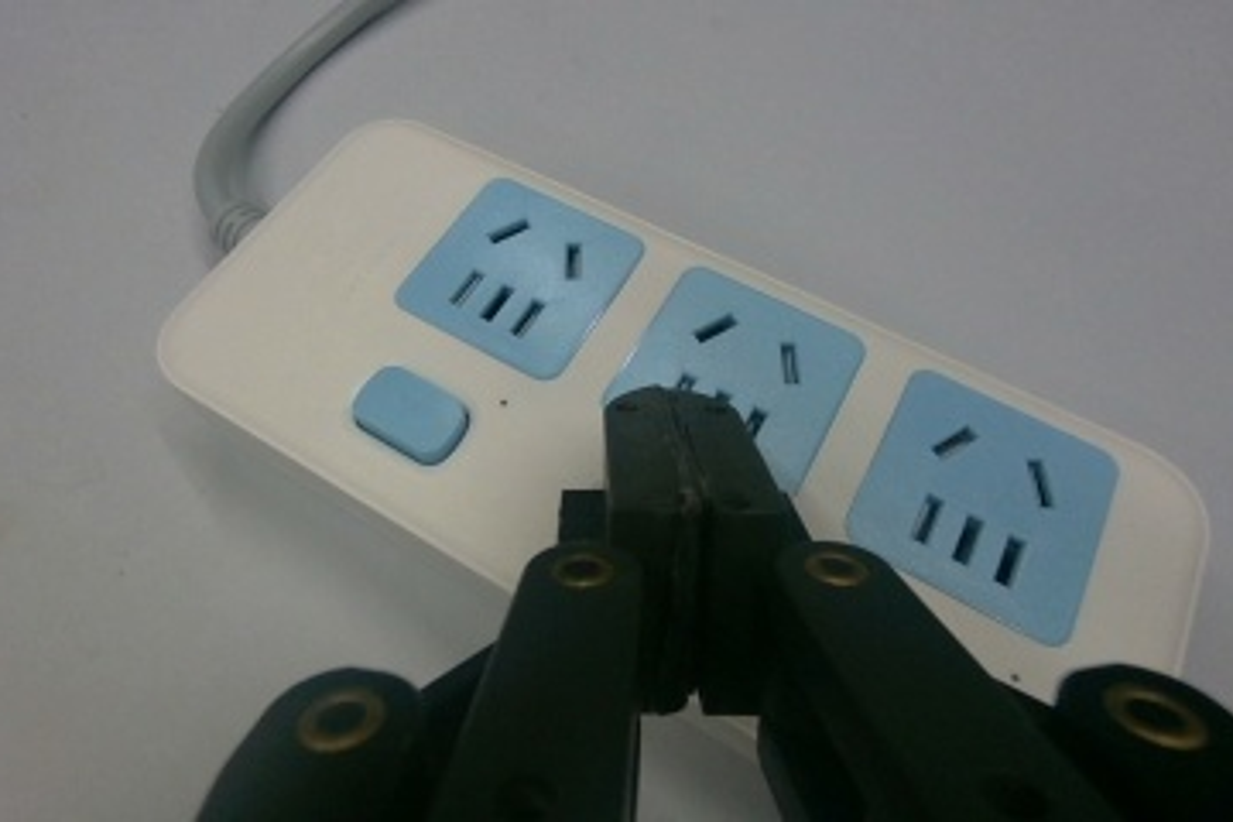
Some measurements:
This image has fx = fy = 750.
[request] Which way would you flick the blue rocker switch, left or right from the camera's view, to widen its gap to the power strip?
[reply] left
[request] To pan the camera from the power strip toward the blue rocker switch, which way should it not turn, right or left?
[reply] right
